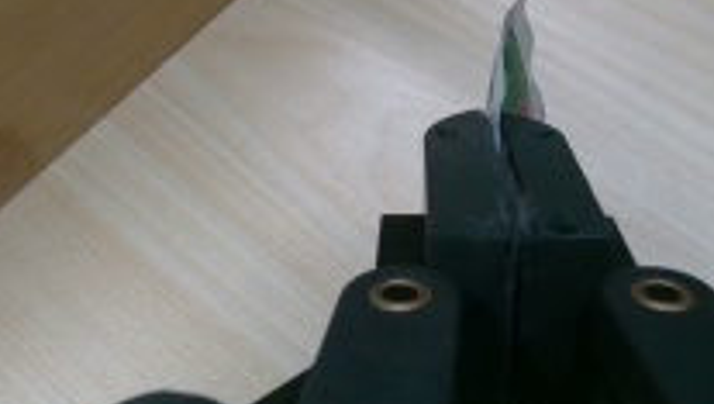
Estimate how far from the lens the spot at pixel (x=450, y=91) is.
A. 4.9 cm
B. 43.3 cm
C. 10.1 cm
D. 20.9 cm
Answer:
D
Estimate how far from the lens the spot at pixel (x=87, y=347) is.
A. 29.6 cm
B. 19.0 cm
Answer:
B
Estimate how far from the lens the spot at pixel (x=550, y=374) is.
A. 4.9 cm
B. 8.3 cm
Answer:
B
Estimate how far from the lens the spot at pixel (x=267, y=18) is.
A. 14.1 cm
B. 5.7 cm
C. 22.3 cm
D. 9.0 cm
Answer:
C
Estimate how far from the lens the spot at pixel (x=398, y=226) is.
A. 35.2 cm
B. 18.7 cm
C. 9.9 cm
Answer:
C
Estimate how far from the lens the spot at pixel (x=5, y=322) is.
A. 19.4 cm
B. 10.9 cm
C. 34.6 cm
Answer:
A
